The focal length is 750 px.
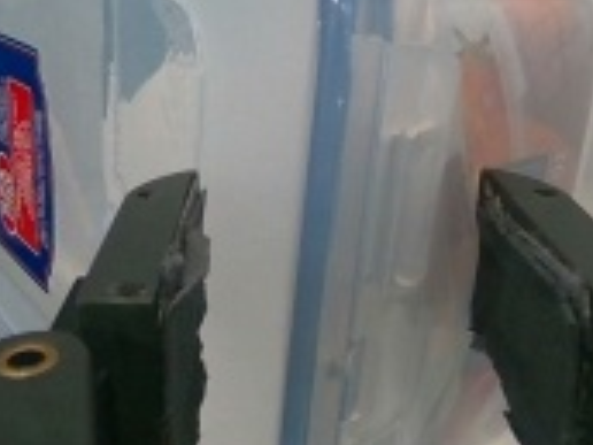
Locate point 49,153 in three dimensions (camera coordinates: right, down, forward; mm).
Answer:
(-61, -17, 183)

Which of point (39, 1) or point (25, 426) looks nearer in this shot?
point (25, 426)

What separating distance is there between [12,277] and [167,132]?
0.376ft

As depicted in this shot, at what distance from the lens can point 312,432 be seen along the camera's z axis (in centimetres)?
9.5

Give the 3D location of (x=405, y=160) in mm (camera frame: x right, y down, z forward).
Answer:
(13, -7, 89)

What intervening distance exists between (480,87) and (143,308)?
5.3 centimetres

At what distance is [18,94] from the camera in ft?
0.625

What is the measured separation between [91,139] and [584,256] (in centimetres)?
11.7

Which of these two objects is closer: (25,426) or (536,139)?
(25,426)

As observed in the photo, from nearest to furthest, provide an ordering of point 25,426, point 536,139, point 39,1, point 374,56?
point 25,426, point 374,56, point 536,139, point 39,1

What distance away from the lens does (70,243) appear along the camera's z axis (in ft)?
0.601

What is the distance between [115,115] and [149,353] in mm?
92

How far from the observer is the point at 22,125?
0.193 m

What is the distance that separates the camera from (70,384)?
0.205 ft

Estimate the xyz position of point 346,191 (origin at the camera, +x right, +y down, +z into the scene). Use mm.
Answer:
(6, -4, 85)

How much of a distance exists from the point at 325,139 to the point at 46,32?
11.3 cm

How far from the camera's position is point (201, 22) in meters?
0.105

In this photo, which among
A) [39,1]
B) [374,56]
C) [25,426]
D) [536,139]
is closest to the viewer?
[25,426]

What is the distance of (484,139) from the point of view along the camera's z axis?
0.329ft

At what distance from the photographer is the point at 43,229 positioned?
0.640 ft

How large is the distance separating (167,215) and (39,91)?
111 mm

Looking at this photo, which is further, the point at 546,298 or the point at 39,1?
the point at 39,1

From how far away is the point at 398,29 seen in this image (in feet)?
0.267
